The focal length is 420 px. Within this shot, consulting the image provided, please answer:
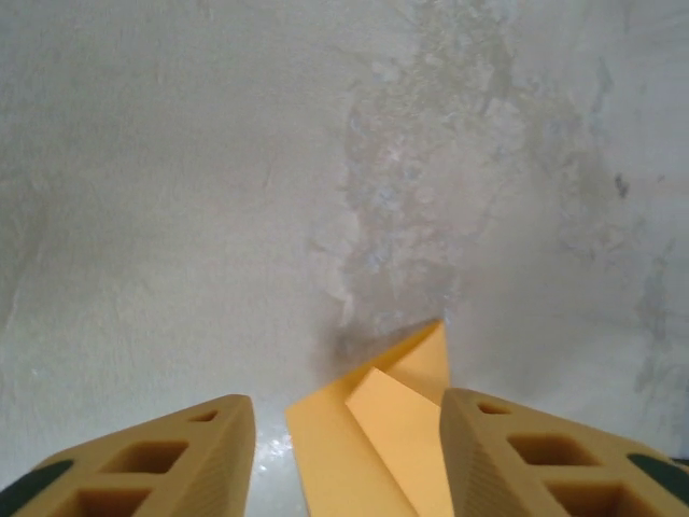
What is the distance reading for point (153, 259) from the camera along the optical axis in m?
0.131

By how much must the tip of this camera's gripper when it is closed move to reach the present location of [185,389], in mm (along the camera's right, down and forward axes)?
(-53, 11, 48)

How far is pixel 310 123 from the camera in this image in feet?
0.528

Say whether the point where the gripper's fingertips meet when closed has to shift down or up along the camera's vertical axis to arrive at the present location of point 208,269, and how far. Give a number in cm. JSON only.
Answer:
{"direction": "up", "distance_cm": 2.9}

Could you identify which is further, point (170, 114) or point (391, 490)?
point (391, 490)

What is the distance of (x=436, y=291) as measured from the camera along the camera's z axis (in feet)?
0.715

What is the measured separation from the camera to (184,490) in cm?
5.8

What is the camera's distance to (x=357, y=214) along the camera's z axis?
0.180 metres

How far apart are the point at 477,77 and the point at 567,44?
10.6cm

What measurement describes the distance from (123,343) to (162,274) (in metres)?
0.024

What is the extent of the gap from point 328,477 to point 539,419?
0.137 metres

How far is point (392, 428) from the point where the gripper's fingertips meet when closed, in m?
0.118

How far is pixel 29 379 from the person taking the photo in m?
0.114

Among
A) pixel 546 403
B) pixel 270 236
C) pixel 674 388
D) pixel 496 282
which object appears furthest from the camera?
pixel 674 388

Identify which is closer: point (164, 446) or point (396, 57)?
point (164, 446)

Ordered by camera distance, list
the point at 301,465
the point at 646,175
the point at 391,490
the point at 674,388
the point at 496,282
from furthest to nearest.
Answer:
the point at 674,388, the point at 646,175, the point at 496,282, the point at 391,490, the point at 301,465

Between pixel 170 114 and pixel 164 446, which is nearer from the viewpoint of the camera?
pixel 164 446

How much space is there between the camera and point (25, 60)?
0.107m

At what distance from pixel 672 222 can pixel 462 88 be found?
38.8 centimetres

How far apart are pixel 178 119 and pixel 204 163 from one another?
0.051 ft

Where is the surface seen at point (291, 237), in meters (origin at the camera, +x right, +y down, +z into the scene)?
(-0.019, -0.007, 0.161)

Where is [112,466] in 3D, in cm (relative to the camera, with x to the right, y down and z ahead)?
(-3.6, 3.3, 6.5)

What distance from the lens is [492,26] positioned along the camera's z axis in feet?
0.736

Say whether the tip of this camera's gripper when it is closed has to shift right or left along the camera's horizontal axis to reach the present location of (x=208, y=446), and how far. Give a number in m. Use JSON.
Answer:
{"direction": "left", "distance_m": 0.022}

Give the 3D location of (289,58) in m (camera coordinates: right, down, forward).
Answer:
(-0.019, -0.072, 0.153)

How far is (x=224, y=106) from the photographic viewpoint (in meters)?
0.140
